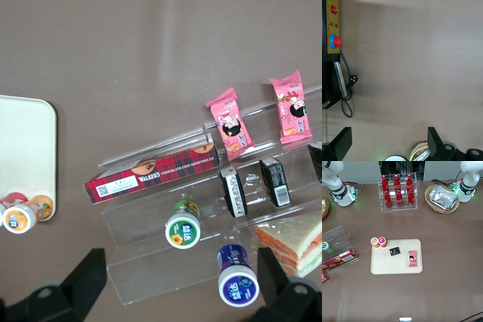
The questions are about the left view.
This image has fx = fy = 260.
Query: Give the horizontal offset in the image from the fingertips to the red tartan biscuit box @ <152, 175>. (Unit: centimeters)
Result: left: 8
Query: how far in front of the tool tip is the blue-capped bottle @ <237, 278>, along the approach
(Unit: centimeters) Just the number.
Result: 18
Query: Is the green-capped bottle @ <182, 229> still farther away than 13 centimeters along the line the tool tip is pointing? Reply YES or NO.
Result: YES
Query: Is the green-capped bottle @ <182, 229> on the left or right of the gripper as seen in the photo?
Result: left
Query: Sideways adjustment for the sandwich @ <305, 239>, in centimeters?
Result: right: 14
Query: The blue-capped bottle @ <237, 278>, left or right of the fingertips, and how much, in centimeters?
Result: right: 6
